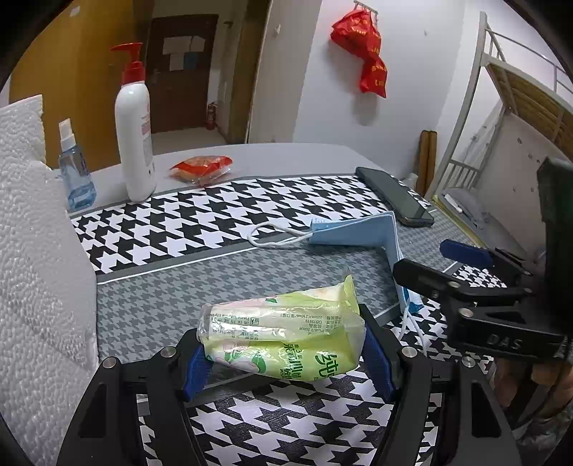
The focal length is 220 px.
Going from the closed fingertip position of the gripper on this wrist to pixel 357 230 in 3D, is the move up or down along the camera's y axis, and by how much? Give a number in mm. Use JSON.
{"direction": "up", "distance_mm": 53}

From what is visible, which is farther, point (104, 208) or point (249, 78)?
point (249, 78)

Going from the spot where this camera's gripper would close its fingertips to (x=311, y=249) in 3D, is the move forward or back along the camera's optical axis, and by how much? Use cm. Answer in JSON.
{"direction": "forward", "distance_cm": 8.0}

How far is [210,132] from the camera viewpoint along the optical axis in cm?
284.3

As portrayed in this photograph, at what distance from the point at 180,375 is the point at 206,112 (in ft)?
12.587

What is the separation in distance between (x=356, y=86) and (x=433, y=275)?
1466 millimetres

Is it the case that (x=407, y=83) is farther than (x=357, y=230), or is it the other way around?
(x=407, y=83)

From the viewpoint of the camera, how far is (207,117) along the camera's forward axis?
2855 millimetres

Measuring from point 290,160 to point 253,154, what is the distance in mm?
67

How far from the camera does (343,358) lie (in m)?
0.086

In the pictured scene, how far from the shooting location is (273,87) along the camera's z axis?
1265 millimetres

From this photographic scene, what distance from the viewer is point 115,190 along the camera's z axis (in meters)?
0.238

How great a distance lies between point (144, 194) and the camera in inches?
8.78

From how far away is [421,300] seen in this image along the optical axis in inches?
6.58

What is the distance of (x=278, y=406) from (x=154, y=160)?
1.277 ft

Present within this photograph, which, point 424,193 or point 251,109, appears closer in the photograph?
point 251,109

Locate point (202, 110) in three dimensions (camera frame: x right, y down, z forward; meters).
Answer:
(-1.378, -2.234, 2.837)

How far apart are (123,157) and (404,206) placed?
0.381 m

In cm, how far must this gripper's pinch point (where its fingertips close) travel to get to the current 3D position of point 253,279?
5.3

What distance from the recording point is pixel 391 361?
0.067 m

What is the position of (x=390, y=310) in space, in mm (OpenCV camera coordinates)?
(89, 53, 172)

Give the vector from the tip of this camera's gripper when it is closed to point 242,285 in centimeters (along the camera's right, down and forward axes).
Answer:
(-3.5, -0.7, 3.9)

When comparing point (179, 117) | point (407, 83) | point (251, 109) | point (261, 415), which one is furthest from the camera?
point (179, 117)

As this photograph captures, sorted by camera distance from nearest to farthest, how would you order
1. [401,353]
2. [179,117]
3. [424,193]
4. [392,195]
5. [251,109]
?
[401,353]
[392,195]
[251,109]
[424,193]
[179,117]

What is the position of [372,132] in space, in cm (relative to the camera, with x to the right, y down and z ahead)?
(63.5, -87.4, 139.7)

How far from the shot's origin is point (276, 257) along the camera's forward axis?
19.6cm

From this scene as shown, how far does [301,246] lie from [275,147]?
288mm
